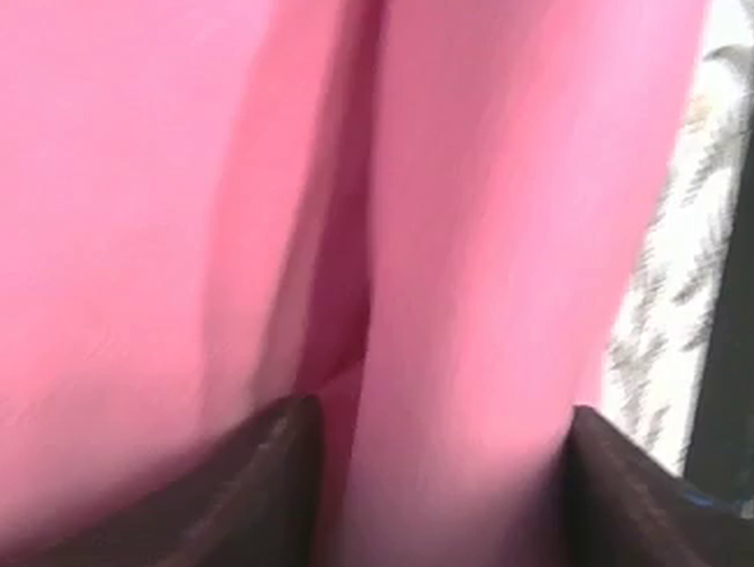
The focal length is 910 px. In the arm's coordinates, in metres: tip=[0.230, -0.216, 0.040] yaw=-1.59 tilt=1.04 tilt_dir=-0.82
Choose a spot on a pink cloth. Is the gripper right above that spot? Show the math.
Pink cloth: pixel (176, 86)
Going straight down, the gripper lands at: (353, 398)
Offset right in the picture ≈ -0.034 m
Offset up in the picture ≈ 0.053 m
Picture right, in the arm's axes = (cos(yaw), sin(yaw)) = (cos(-1.59), sin(-1.59)) = (-0.019, -1.000)
Picture up, in the arm's axes = (-sin(yaw), cos(yaw)) = (1.000, -0.019)
Move = offset right × picture right + offset up × picture up = -0.034 × (-0.019, -1.000) + 0.053 × (1.000, -0.019) = (0.054, 0.033) m
Target = tip + move = (0.230, -0.216) + (0.054, 0.033) = (0.284, -0.183) m
Distance to move = √(0.054² + 0.033²) = 0.063 m
Lined up (within 0.02 m)? 0.063 ≥ 0.02, so no
